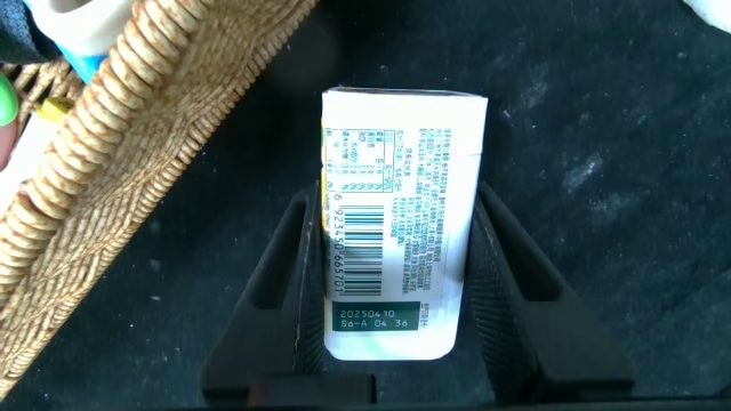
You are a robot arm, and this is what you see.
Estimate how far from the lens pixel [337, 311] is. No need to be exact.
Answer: Around 0.10 m.
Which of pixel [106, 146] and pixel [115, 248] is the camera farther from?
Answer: That's pixel [115, 248].
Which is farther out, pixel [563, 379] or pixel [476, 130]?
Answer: It would be pixel [476, 130].
